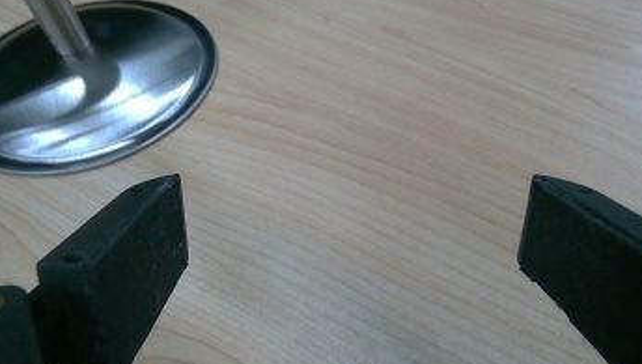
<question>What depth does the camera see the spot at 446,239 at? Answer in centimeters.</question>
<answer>About 17.1 cm.</answer>
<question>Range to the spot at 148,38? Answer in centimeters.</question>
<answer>About 23.5 cm.</answer>
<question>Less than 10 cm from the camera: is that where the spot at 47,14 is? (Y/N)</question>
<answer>N.</answer>
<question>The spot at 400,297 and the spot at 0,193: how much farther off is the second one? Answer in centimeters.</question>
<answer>About 2.6 cm.</answer>
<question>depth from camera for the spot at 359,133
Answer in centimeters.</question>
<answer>About 20.5 cm.</answer>
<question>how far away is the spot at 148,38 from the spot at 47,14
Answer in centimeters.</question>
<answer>About 5.3 cm.</answer>
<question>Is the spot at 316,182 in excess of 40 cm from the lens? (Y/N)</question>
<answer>N.</answer>
